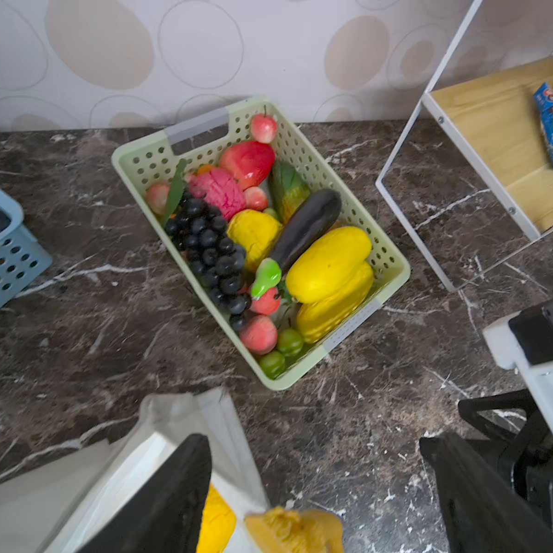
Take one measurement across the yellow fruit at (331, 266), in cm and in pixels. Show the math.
Physical span ~ 5.3 cm
Edges: (311, 246), (347, 282)
Span in pixels = sqrt((347 - 311)**2 + (282 - 246)**2) = 51 px
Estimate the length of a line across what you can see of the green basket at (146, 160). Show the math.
Physical span ~ 29.9 cm
Edges: (185, 121), (346, 337)
Span in pixels = sqrt((346 - 185)**2 + (337 - 121)**2) = 269 px
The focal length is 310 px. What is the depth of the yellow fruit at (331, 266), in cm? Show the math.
Distance = focal length * physical span / span in pixels = 310 * 5.3 / 51 = 32.2 cm
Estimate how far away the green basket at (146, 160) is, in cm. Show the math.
Distance = focal length * physical span / span in pixels = 310 * 29.9 / 269 = 34.5 cm
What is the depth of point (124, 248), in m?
0.377
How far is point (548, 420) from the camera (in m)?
0.196
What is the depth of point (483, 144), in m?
0.355
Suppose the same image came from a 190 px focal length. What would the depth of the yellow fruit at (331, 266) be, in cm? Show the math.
Distance = focal length * physical span / span in pixels = 190 * 5.3 / 51 = 19.7 cm
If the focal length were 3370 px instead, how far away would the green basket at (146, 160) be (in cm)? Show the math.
Distance = focal length * physical span / span in pixels = 3370 * 29.9 / 269 = 374.6 cm
